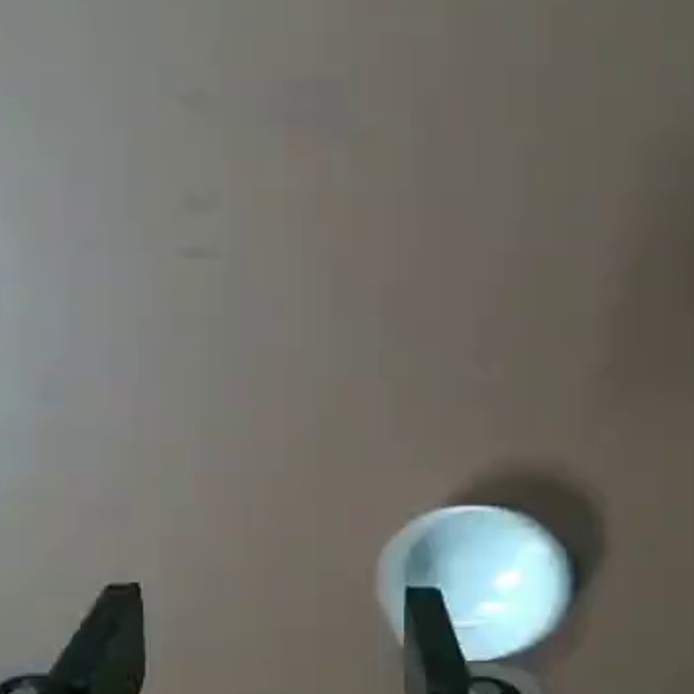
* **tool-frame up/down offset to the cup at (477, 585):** 55 millimetres down.
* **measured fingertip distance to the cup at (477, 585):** 167 millimetres.
